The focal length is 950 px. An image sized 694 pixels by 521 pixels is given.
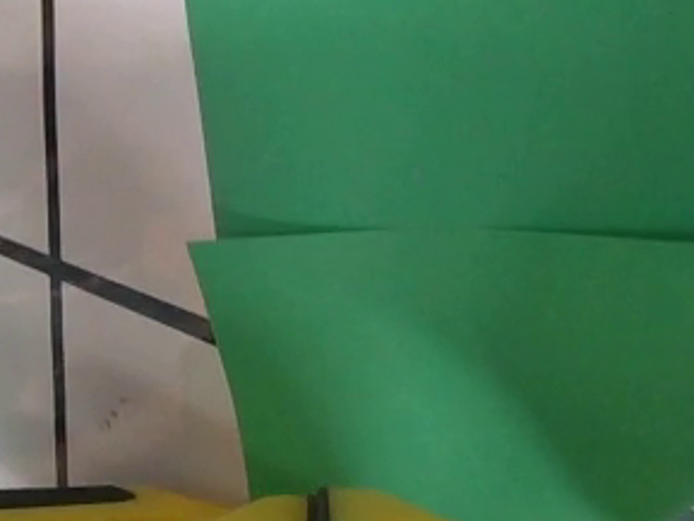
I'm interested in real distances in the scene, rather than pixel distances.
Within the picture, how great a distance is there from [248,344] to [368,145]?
3.7 centimetres

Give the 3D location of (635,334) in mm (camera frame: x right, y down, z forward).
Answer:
(29, 8, 99)

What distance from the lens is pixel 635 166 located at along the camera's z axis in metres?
0.10

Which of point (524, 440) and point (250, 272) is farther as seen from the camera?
point (250, 272)

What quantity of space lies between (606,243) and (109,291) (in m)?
0.09

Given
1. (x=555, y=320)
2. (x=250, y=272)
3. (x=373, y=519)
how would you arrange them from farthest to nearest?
(x=250, y=272) > (x=555, y=320) > (x=373, y=519)

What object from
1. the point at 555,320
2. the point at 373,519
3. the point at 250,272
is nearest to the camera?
the point at 373,519

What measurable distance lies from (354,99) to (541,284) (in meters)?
0.03

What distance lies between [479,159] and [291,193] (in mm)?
30

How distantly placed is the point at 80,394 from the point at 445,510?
0.08 metres

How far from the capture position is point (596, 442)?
0.10 meters

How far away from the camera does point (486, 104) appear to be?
106 mm

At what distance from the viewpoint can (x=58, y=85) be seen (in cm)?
15.9

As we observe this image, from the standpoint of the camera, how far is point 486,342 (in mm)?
111

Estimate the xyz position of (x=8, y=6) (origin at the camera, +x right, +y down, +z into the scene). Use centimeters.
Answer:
(-6.1, -4.6, 16.5)

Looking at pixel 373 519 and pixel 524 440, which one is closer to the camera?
pixel 373 519

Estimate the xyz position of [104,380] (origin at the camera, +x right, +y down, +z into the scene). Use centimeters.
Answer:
(-4.3, 2.1, 16.8)

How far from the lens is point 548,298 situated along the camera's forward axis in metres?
0.10

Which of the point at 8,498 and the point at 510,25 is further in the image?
the point at 8,498

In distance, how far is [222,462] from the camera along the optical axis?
15.0cm

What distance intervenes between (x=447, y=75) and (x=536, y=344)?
0.03 metres

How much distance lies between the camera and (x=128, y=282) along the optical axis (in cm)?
15.7

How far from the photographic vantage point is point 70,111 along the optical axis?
0.521ft
